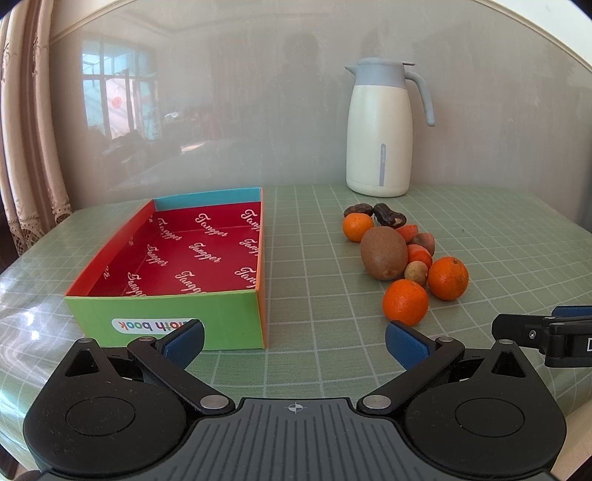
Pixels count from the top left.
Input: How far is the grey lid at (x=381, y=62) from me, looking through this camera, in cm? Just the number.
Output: 37.6
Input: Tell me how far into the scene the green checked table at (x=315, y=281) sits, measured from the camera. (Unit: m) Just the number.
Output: 0.277
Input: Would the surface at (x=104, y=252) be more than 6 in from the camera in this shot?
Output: yes
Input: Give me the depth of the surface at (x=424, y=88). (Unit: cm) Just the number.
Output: 39.9
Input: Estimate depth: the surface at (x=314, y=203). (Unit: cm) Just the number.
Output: 46.9
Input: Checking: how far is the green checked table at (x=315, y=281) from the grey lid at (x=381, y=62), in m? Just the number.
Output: 0.393
